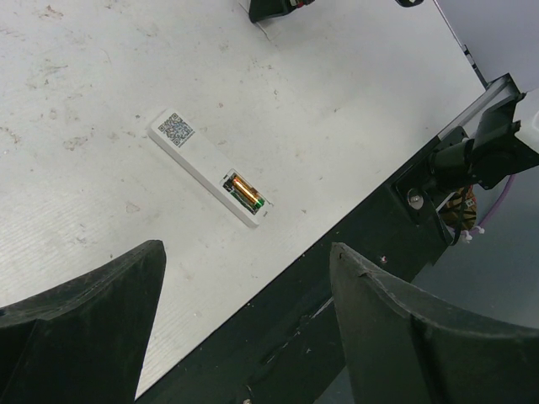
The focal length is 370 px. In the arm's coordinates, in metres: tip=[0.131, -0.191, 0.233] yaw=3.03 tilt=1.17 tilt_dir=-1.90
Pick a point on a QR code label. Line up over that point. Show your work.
QR code label: at (175, 128)
Spot straight below the gripper: (149, 272)
Gap right in the image ≈ 0.010 m
Gap up in the image ≈ 0.142 m
Image right, in the arm's axes = (cos(yaw), sin(yaw)) = (cos(3.03), sin(3.03)) = (-0.994, 0.111)
Image up, in the arm's axes = (-sin(yaw), cos(yaw)) = (-0.111, -0.994)
Move = gap right × image right + gap up × image up = 0.010 × (-0.994, 0.111) + 0.142 × (-0.111, -0.994) = (-0.026, -0.140) m
New position = tip + move = (0.131, -0.191) + (-0.026, -0.140) = (0.105, -0.331) m
Distance to move = √((-0.026)² + (-0.140)²) = 0.142 m
Lined up already (within 0.02 m)? 0.142 ≥ 0.02, so no
